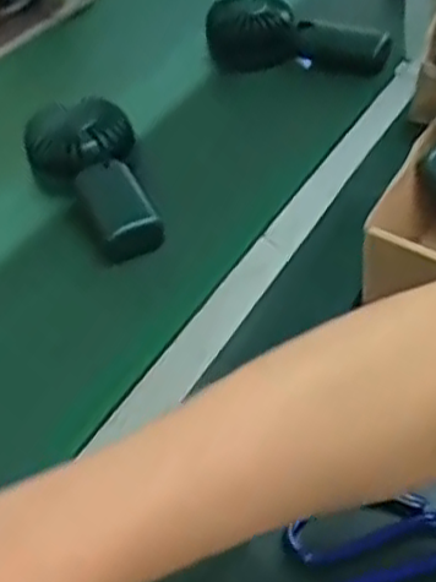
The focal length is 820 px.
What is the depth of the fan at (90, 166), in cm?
62.8
